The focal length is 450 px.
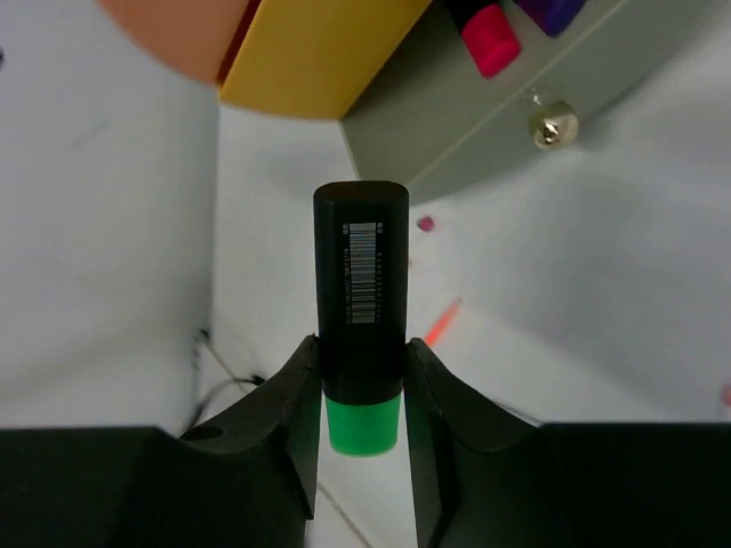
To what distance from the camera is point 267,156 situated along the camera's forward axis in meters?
0.571

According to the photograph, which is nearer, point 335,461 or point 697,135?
point 697,135

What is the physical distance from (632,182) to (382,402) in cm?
19.9

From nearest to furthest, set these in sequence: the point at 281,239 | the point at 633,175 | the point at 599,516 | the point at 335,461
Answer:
the point at 599,516 < the point at 633,175 < the point at 335,461 < the point at 281,239

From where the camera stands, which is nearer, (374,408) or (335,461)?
(374,408)

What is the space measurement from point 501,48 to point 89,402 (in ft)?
2.855

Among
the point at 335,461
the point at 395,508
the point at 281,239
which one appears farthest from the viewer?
the point at 281,239

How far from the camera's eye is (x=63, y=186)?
0.652 m

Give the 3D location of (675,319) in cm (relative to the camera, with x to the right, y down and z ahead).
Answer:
(16.1, 2.1, 23.7)

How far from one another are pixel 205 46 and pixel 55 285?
643mm

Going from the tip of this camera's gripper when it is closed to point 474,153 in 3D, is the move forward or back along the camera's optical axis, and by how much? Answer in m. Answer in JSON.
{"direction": "forward", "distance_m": 0.087}

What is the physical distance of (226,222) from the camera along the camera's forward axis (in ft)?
2.294

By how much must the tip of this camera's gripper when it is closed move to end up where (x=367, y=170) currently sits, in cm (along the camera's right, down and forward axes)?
(-0.1, -8.9, 13.1)

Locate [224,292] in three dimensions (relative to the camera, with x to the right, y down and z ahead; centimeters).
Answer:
(-24.4, 2.2, 73.3)

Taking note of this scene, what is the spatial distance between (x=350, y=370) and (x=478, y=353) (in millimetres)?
226

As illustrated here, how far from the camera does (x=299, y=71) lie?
23.8 centimetres

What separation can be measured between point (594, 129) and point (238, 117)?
1.669 ft

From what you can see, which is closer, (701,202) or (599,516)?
(599,516)

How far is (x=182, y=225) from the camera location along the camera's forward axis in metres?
0.778

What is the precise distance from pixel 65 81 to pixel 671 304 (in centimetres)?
74.5

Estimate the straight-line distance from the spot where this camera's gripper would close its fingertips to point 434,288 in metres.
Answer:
0.230

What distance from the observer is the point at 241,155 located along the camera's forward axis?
633 millimetres

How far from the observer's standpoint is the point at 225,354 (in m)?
0.762

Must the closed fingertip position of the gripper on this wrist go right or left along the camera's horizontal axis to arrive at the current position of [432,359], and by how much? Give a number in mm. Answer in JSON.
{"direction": "right", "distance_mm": 18}

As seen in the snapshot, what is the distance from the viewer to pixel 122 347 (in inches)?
31.37

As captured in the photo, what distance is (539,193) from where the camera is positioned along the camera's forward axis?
0.291m

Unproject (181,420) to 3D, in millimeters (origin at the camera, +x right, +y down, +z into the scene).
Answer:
(-403, 295, 934)
